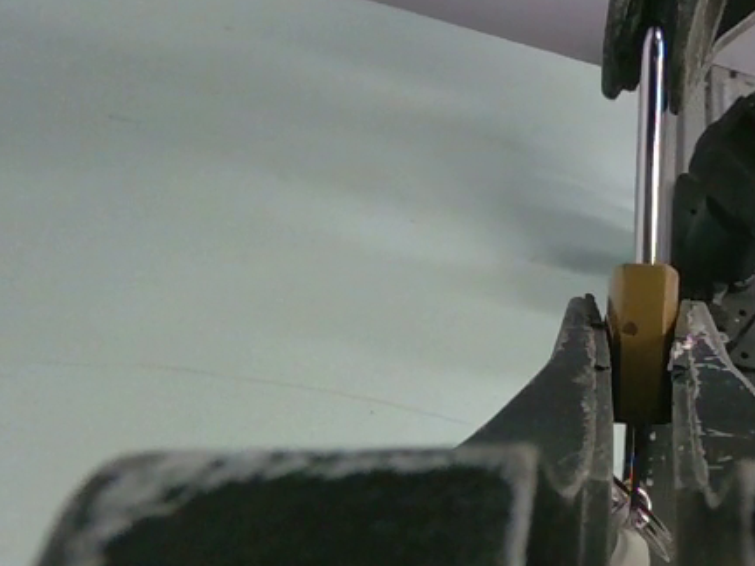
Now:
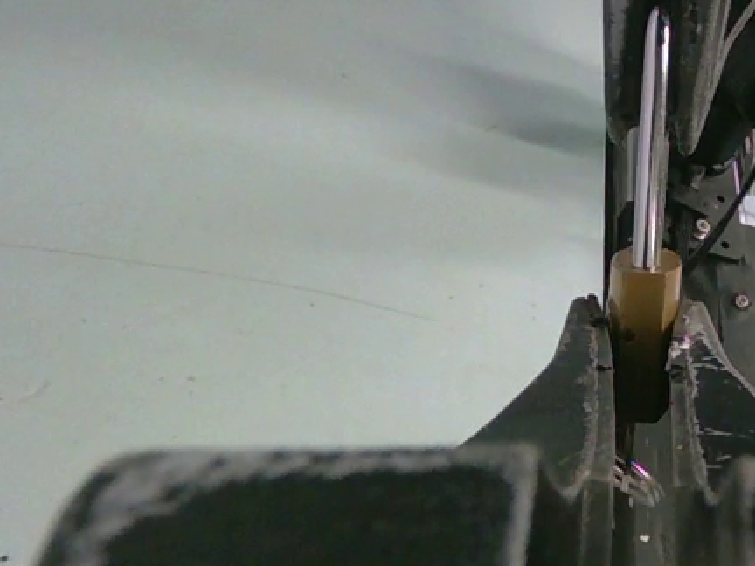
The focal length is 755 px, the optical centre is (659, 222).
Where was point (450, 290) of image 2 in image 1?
[489, 400]
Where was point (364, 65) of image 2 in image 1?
[430, 210]
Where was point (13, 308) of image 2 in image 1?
[145, 415]
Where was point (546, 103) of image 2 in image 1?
[585, 234]
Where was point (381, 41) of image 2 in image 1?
[446, 189]
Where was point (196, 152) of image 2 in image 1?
[291, 288]
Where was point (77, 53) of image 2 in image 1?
[209, 214]
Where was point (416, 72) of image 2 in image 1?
[473, 213]
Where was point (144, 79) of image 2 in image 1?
[256, 231]
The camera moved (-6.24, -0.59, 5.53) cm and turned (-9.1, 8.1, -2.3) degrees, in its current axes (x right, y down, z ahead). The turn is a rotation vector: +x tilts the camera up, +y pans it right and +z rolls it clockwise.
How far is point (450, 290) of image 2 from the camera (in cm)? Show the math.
Match in image 1: (489, 400)
Lens distortion: small
With the camera's turn undone = (489, 400) rotated by (9.1, -8.1, 2.3) degrees = (373, 273)
Parallax in x = 373 - 450 = -77 px
Pixels from centre = 373 - 659 = -286 px
Depth = (focal length · move right - pixels from centre · move ahead) / parallax = (755 · (-6.24) - (-286) · 5.53) / (-77) = (-4711.2 - (-1581.58)) / (-77) = -3129.62 / (-77) = 40.6 cm
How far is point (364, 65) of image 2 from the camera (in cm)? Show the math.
Match in image 1: (430, 210)
Lens distortion: small
With the camera's turn undone = (430, 210) rotated by (9.1, -8.1, 2.3) degrees = (305, 72)
Parallax in x = 305 - 364 = -59 px
Pixels from centre = 305 - 659 = -354 px
Depth = (focal length · move right - pixels from centre · move ahead) / parallax = (755 · (-6.24) - (-354) · 5.53) / (-59) = (-4711.2 - (-1957.62)) / (-59) = -2753.58 / (-59) = 46.7 cm
